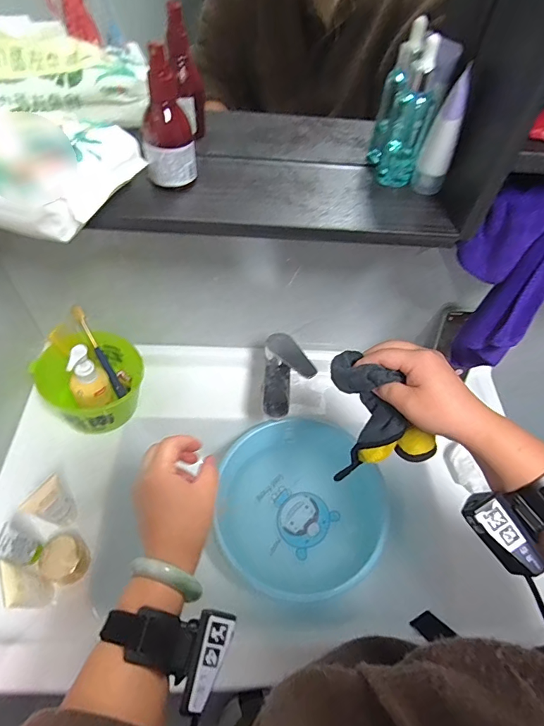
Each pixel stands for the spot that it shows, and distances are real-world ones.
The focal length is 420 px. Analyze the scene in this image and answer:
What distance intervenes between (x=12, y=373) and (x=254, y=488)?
0.420 metres

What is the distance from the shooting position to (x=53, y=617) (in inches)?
19.98

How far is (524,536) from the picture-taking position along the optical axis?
1.109ft

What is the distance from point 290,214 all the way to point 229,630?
1.204 feet

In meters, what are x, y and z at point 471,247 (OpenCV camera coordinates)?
(0.206, -0.120, 0.429)

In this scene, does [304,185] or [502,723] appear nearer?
[502,723]

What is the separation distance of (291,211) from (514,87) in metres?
0.202

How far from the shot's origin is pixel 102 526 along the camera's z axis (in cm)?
59.8

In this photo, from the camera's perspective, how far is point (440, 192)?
1.409 ft

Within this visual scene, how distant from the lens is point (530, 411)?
64.43 inches

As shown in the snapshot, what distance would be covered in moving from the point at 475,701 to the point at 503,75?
0.453m

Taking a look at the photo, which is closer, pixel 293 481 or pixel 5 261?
pixel 5 261

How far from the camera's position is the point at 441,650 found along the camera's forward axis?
30.1cm

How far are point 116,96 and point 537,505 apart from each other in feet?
1.846

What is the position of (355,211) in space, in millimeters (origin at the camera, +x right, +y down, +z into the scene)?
(81, -148, 405)

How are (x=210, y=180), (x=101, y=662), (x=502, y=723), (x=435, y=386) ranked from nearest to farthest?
1. (x=502, y=723)
2. (x=101, y=662)
3. (x=435, y=386)
4. (x=210, y=180)

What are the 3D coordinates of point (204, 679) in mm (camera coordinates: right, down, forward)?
(-52, 243, 320)

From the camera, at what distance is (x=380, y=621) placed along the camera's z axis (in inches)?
22.28

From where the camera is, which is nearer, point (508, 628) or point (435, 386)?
point (435, 386)

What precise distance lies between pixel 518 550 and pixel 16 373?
0.677 meters

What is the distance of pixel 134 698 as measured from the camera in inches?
11.21

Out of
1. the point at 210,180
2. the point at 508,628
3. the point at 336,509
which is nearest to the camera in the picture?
the point at 210,180

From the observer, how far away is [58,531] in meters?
0.570
